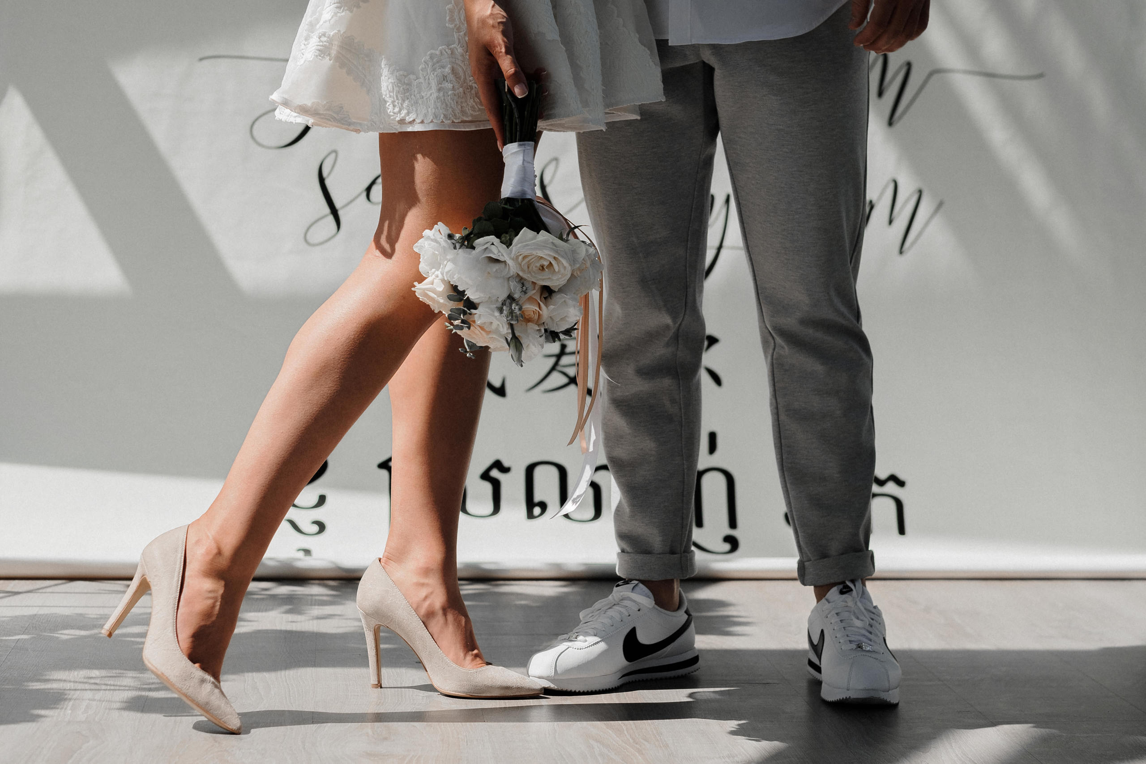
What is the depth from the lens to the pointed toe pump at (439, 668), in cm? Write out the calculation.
Edge pixels: (371, 563), (539, 694)
Physical span parallel to the image plane ≈ 28.0 cm
Apparent span = sqrt((539 - 371)^2 + (694 - 563)^2) = 213 px
Focal length ≈ 2670 px
Depth = focal length * physical span / apparent span = 2670 * 28.0 / 213 = 351.0 cm
